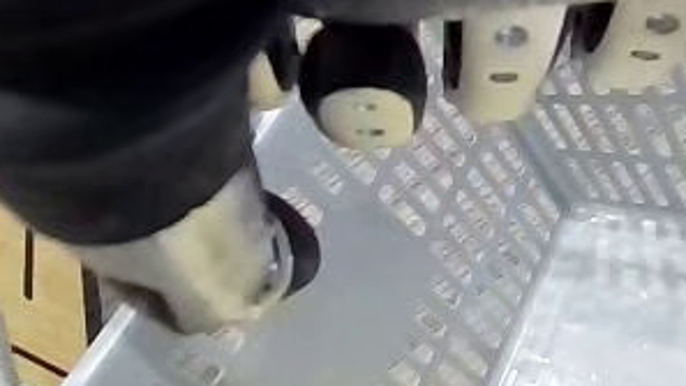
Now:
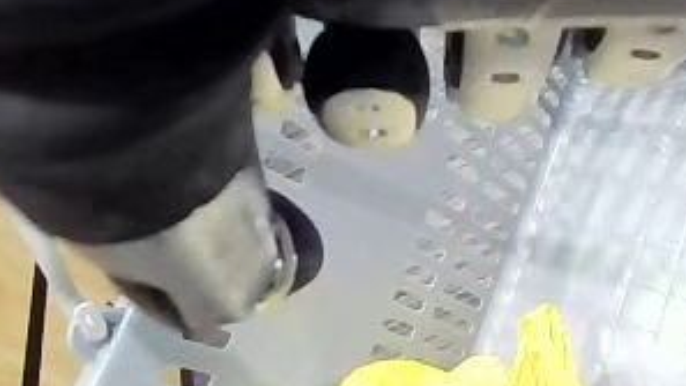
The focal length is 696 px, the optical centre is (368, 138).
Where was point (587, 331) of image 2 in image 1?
hidden
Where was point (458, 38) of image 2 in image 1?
on the gripper
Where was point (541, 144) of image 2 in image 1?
hidden
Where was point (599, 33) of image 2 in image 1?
on the gripper
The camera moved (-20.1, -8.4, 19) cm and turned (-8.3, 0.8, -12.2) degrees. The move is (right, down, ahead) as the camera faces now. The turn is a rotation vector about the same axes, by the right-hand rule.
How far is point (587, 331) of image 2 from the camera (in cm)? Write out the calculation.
Match in image 1: hidden, so can't triangulate
Estimated depth ≈ 31.4 cm
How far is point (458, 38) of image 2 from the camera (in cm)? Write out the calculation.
Match in image 1: it moves with the camera, so can't triangulate
Estimated depth ≈ 9.6 cm
